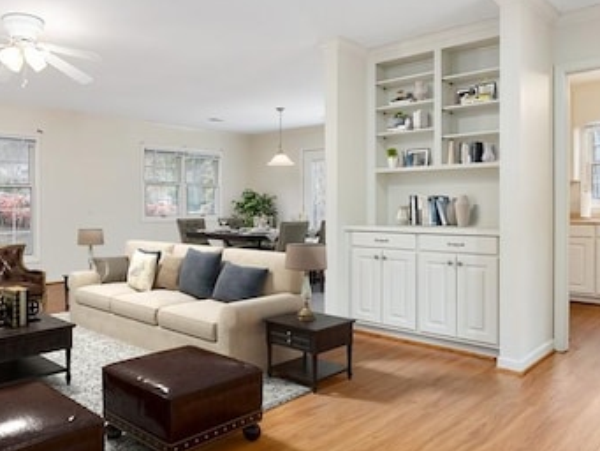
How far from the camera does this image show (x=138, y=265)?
4.88 meters

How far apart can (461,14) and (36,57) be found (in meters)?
3.25

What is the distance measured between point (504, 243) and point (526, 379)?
36.9 inches

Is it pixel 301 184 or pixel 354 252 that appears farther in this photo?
pixel 301 184

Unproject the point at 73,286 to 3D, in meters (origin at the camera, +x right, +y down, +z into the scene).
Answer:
(-2.20, 0.59, 5.07)

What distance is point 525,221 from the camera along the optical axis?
14.0 ft

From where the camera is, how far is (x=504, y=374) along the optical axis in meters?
4.15

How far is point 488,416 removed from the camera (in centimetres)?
334

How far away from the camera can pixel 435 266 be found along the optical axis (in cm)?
469

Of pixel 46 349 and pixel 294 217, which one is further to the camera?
pixel 294 217

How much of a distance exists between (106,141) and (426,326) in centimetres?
577

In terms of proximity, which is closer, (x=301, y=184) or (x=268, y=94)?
(x=268, y=94)

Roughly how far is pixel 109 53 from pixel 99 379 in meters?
3.03

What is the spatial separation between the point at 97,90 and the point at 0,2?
2968 millimetres

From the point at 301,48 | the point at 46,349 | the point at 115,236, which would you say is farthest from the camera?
the point at 115,236

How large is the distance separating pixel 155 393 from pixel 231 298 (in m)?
1.79

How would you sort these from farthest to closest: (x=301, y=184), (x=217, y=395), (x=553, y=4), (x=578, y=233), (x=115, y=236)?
(x=301, y=184)
(x=115, y=236)
(x=578, y=233)
(x=553, y=4)
(x=217, y=395)

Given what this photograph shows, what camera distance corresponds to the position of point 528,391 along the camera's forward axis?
150 inches

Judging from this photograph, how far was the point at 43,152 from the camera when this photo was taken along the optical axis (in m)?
7.43

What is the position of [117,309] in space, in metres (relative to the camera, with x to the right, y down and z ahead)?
(-1.56, 0.71, 4.50)

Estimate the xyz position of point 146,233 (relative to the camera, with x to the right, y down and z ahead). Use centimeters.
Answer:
(-259, 13, 897)

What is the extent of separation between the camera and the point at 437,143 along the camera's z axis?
4934mm

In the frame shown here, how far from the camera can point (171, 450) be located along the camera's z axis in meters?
2.40
